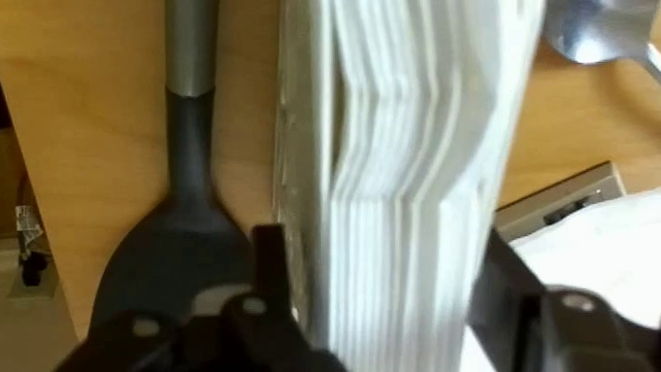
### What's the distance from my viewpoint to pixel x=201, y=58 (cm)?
26.0 cm

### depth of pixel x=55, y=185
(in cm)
31.3 cm

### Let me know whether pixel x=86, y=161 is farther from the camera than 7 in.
yes

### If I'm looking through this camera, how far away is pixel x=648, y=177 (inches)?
13.3 in

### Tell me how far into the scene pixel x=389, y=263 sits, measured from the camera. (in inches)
5.2 in

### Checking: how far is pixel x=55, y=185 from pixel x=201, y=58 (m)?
0.105 m

